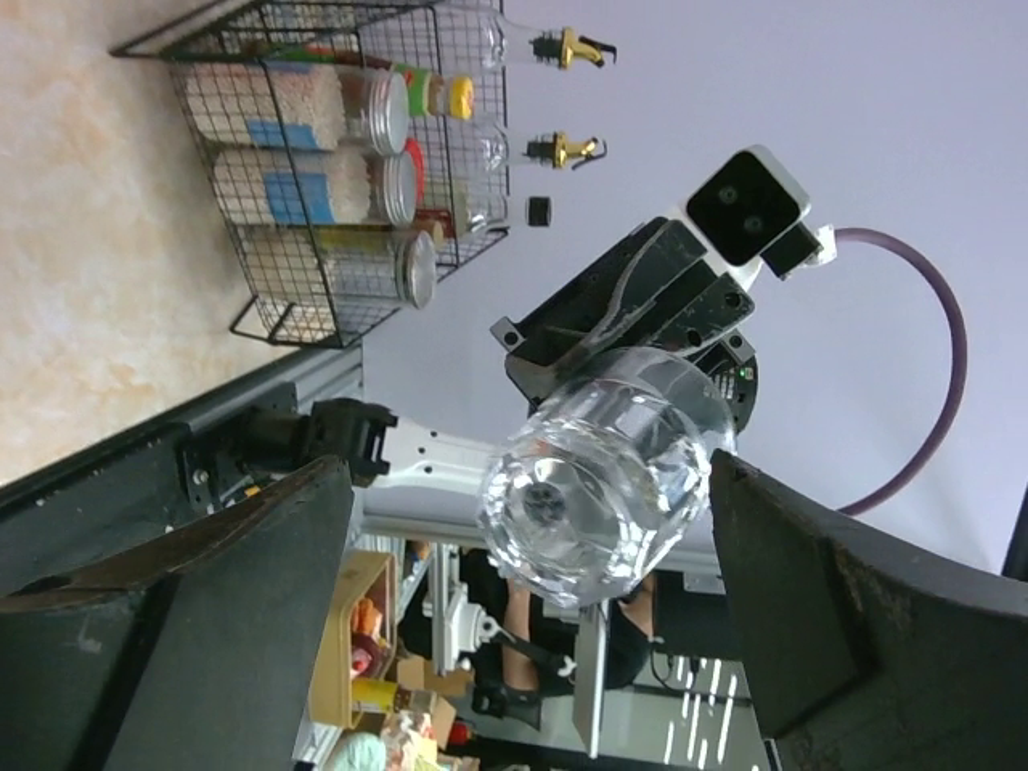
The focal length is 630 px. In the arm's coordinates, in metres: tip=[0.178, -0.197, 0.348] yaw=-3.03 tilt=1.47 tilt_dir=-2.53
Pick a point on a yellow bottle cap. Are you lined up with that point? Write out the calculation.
Yellow bottle cap: pixel (461, 87)
Spot straight below the gripper: left of the picture
Gap right in the picture ≈ 0.416 m
Gap up in the picture ≈ 0.112 m
Picture right, in the arm's axes = (cos(yaw), sin(yaw)) = (cos(-3.03), sin(-3.03)) = (-0.994, -0.111)
Picture up, in the arm's axes = (-sin(yaw), cos(yaw)) = (0.111, -0.994)
Move = gap right * picture right + gap up * picture up = 0.416 * (-0.994, -0.111) + 0.112 * (0.111, -0.994) = (-0.401, -0.158) m
New position = tip + move = (0.178, -0.197) + (-0.401, -0.158) = (-0.223, -0.355) m
Length of the move = sqrt((-0.401)^2 + (-0.158)^2) = 0.431 m
Lined up (within 0.02 m)? 0.431 >= 0.02, so no
